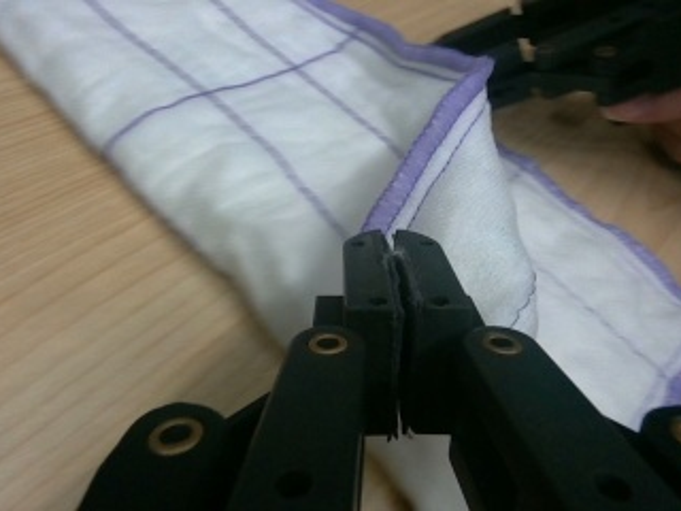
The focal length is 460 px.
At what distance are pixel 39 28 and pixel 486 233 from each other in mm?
173

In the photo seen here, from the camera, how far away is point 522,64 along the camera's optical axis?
174 mm

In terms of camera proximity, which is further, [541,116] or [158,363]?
[541,116]

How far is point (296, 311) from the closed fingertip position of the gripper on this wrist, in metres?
0.027

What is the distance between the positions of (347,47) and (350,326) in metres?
0.162

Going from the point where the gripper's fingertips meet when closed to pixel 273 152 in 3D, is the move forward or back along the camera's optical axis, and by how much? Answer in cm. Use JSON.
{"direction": "forward", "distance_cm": 4.4}

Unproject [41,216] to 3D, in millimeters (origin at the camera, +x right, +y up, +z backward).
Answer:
(-93, 12, -142)

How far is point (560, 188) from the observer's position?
192mm

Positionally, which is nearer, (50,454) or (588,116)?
(50,454)

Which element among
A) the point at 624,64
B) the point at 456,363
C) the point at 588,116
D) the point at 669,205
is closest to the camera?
the point at 456,363

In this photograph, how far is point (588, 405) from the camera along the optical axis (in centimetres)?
5.8

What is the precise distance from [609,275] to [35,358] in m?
0.192

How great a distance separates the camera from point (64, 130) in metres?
0.161

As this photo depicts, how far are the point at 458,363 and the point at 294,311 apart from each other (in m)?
0.060

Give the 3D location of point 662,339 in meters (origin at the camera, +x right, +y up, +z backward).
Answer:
(0.117, -0.031, -0.166)

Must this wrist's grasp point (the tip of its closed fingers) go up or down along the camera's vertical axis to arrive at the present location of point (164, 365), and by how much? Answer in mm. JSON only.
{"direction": "down", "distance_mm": 24}

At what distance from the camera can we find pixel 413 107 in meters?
0.183

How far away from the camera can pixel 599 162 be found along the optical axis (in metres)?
0.213

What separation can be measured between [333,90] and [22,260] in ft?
0.411

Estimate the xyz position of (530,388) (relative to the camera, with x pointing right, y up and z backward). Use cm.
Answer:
(2.5, -1.8, -6.1)

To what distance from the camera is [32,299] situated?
0.129m

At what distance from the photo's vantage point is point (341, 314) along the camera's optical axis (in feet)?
0.291

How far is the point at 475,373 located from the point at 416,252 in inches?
1.37

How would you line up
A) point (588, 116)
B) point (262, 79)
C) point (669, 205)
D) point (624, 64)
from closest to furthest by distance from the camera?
point (624, 64)
point (262, 79)
point (669, 205)
point (588, 116)

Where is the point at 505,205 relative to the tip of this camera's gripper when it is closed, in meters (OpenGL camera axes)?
(0.035, 0.021, -0.017)

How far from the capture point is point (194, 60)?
0.576 feet

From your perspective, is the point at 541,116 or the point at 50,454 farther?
the point at 541,116
